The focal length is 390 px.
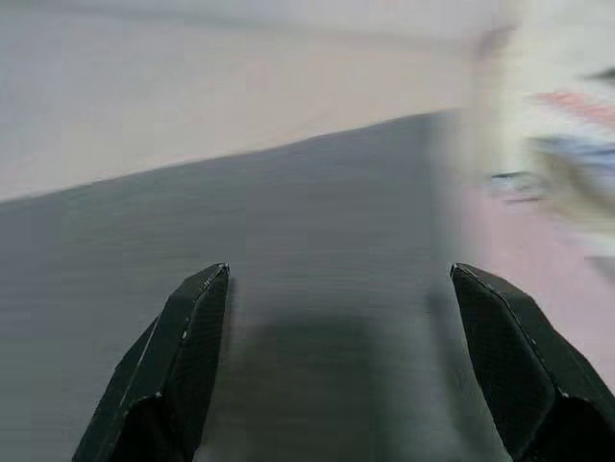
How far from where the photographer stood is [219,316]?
9.8 cm

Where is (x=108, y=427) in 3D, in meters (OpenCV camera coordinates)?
(-0.031, 0.032, 0.061)

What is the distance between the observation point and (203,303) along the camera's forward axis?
8.6cm

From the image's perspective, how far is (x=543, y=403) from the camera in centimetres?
6.9

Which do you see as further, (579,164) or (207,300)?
(579,164)

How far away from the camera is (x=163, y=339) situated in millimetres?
75

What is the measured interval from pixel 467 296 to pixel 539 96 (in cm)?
49.3

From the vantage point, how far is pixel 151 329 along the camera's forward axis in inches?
3.05

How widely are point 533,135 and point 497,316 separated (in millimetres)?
445

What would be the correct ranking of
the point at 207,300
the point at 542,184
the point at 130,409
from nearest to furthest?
the point at 130,409, the point at 207,300, the point at 542,184

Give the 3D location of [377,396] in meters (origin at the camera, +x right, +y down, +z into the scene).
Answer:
(0.018, 0.045, 0.103)

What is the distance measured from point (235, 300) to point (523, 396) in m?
0.075

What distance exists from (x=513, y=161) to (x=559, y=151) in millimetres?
53

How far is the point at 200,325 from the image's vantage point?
83 mm

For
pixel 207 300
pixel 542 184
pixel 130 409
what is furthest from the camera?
pixel 542 184

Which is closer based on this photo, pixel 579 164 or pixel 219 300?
pixel 219 300

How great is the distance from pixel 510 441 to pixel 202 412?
0.206ft

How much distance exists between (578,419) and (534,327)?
0.055 ft

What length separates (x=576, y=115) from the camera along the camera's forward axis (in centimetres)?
46.0

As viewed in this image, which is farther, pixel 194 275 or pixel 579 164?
pixel 579 164

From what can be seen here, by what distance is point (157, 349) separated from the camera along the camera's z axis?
0.073 m

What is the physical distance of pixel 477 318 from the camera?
3.67 inches

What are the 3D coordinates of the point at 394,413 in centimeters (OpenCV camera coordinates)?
(2.3, 4.9, 10.2)
